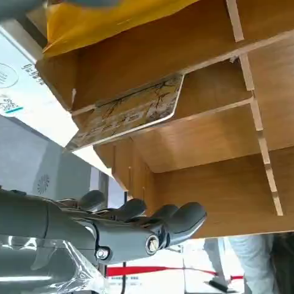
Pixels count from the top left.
What is the true 3D distance from the gold patterned card at (131, 112) to the spot at (190, 88)? Reply in plain English.

Looks like 51 mm.

Determine whether the gold patterned card at (131, 112) is located at a distance greater than 260 mm from the camera.

no

Which is closer: the spot at (285, 162), the spot at (115, 66)? Reply in plain English.

The spot at (115, 66), it seems.

Tell me the distance from the viewpoint to the spot at (23, 161). Reply in plain English.

I'd say 2105 mm.

